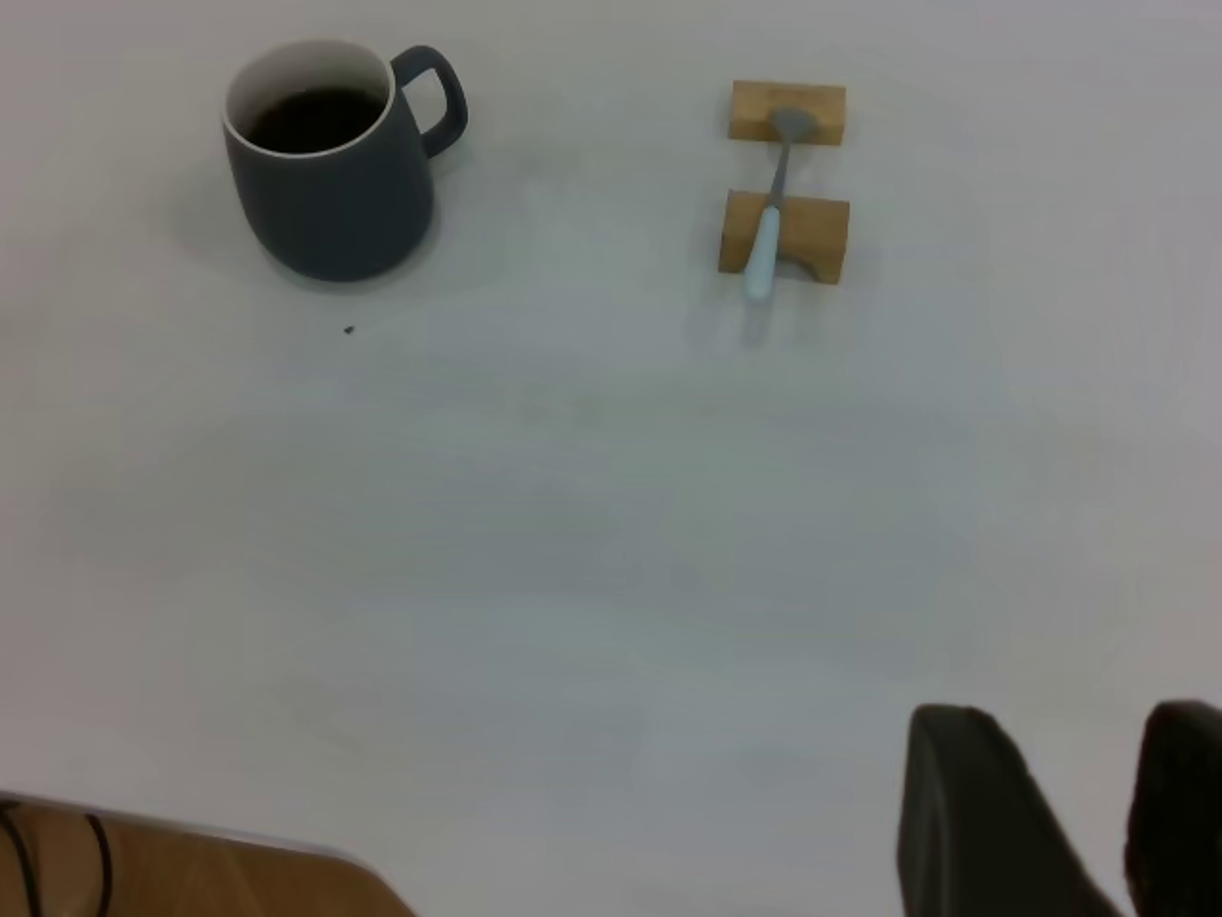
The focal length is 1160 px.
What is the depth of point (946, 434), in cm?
54.6
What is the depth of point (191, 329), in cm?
58.0
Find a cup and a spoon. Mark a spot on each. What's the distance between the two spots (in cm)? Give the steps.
Cup: pixel (335, 191), depth ≈ 53.6 cm
Spoon: pixel (768, 230), depth ≈ 55.6 cm
Difference in the image plane ≈ 20.3 cm
Depth difference = 55.6 - 53.6 = 2.0 cm
Distance = √(difference in the image plane² + depth difference²) = √(20.3² + 2.0²) = 20.4 cm
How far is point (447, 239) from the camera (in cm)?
60.8
